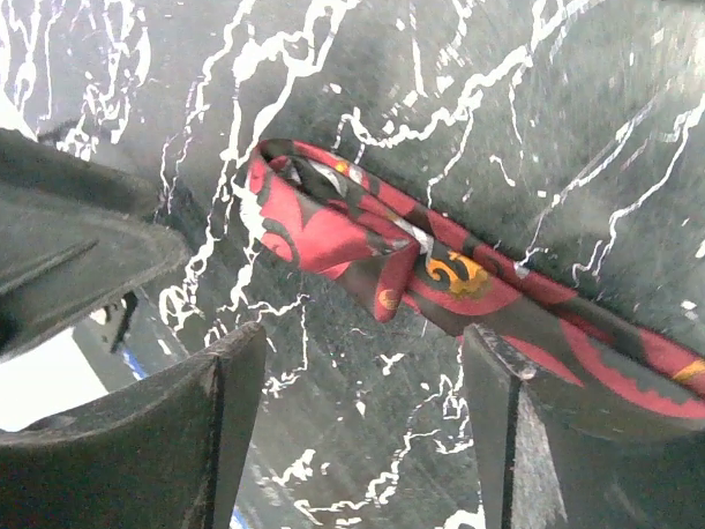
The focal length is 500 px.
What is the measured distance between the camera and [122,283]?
0.205m

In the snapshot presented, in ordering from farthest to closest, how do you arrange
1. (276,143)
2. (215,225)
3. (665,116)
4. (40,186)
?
(215,225)
(40,186)
(276,143)
(665,116)

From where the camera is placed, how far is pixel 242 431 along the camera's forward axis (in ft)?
0.422

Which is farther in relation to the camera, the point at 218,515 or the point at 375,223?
the point at 375,223

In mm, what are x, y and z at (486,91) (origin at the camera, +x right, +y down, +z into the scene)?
(49, -62, 179)

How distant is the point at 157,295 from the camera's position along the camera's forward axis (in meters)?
0.347

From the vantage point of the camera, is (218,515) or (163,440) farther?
(218,515)

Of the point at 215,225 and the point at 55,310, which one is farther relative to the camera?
the point at 215,225

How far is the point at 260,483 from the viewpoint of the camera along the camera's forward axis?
323 millimetres

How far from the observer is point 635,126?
0.151 meters

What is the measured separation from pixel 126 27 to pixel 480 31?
22.5 centimetres

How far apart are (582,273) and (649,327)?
0.028 meters

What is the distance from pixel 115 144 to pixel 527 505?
0.336m

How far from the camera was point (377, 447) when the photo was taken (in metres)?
0.251

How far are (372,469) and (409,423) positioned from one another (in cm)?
4.1

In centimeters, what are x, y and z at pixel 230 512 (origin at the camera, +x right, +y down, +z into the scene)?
(-2.9, 6.0, 12.1)

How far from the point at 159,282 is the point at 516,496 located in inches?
11.79

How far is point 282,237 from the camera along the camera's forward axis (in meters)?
0.201

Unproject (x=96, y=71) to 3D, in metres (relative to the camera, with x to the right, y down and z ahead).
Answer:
(-0.163, -0.124, 0.333)

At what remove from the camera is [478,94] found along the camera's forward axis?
18.1cm

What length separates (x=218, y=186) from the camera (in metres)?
0.282

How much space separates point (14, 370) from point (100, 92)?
379mm

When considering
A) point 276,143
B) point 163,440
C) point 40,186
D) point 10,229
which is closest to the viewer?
point 163,440
